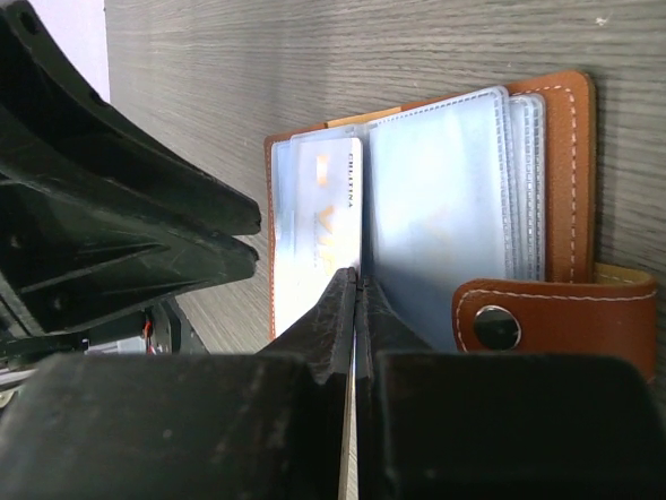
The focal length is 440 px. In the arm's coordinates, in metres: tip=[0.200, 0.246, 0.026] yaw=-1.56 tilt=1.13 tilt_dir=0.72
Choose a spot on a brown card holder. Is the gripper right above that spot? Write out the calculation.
Brown card holder: at (591, 308)
Where the gripper would land: (387, 276)
Gap right in the picture ≈ 0.081 m
Gap up in the picture ≈ 0.012 m (measured parallel to the ground, though from here the point appears below the landing spot)
Picture right, in the arm's axes = (cos(yaw), sin(yaw)) = (cos(-1.56), sin(-1.56)) = (0.011, -1.000)
Picture up, in the arm's axes = (-sin(yaw), cos(yaw)) = (1.000, 0.011)
Move = gap right × picture right + gap up × picture up = 0.081 × (0.011, -1.000) + 0.012 × (1.000, 0.011) = (0.013, -0.081) m
Target = tip + move = (0.200, 0.246) + (0.013, -0.081) = (0.213, 0.165) m
Length of the move = √(0.013² + (-0.081)²) = 0.082 m
Lined up (within 0.02 m)? 0.082 ≥ 0.02, so no
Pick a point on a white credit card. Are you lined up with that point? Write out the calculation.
White credit card: at (325, 244)
Where the gripper would land: (387, 276)
Gap right in the picture ≈ -0.025 m
Gap up in the picture ≈ 0.009 m
Picture right, in the arm's axes = (cos(yaw), sin(yaw)) = (cos(-1.56), sin(-1.56)) = (0.011, -1.000)
Picture up, in the arm's axes = (-sin(yaw), cos(yaw)) = (1.000, 0.011)
Move = gap right × picture right + gap up × picture up = -0.025 × (0.011, -1.000) + 0.009 × (1.000, 0.011) = (0.009, 0.025) m
Target = tip + move = (0.200, 0.246) + (0.009, 0.025) = (0.209, 0.271) m
Length of the move = √(0.009² + 0.025²) = 0.027 m
Lined up (within 0.02 m)? 0.027 ≥ 0.02, so no
